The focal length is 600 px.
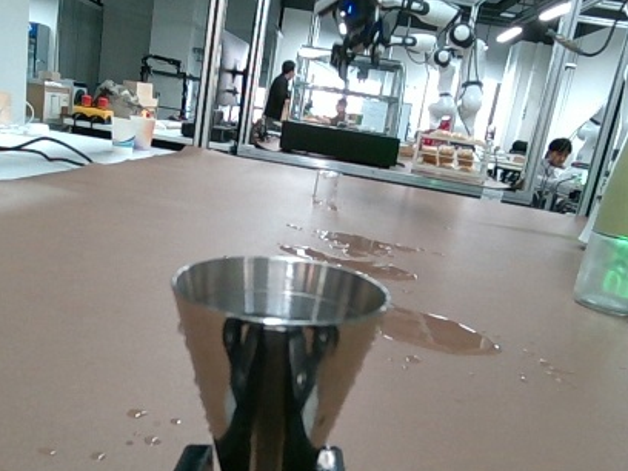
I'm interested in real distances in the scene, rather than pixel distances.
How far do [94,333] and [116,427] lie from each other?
0.117 meters

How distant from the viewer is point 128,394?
30.7cm

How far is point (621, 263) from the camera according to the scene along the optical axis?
0.658m

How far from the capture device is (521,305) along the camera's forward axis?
63.5cm

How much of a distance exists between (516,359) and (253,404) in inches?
15.80

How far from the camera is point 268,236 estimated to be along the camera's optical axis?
0.767m

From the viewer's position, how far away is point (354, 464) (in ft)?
0.918

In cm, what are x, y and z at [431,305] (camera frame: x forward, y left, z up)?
(57.7, -11.3, -6.8)

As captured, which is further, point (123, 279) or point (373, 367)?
point (123, 279)

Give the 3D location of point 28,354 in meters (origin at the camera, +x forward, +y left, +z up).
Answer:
(0.330, 0.163, -0.068)

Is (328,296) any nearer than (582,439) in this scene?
Yes

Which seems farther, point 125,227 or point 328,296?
point 125,227

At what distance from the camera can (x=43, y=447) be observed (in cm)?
24.9

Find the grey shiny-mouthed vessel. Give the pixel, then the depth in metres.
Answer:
[280, 360], 0.106 metres

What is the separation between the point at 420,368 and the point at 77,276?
0.282 meters

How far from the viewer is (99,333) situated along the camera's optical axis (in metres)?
0.379

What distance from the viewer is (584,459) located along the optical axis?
0.323m

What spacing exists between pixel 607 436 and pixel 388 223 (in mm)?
703
